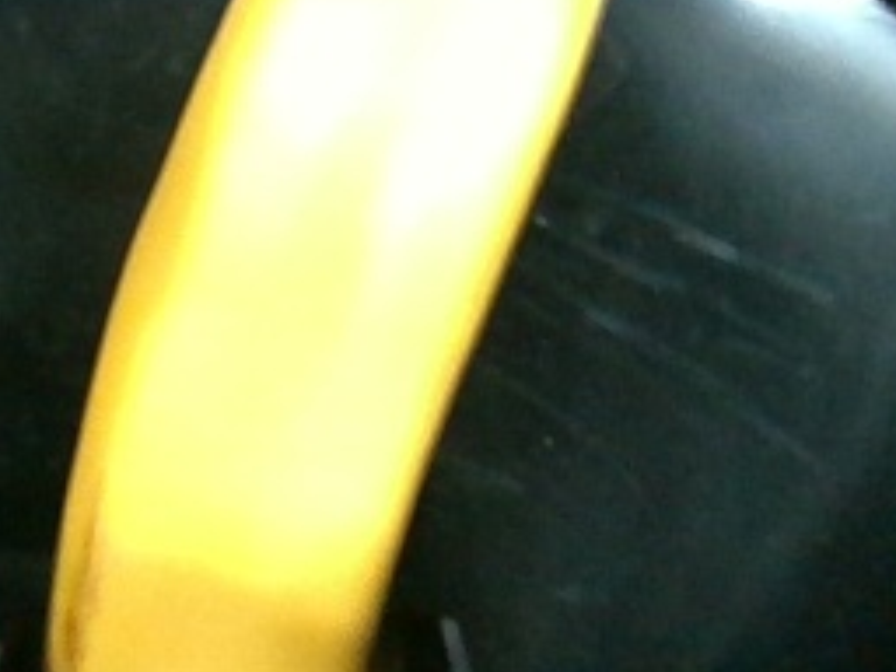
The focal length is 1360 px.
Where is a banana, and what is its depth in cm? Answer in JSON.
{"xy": [390, 78], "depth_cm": 12.2}
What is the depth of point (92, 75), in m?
0.165
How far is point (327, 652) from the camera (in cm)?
13.6
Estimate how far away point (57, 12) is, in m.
0.164
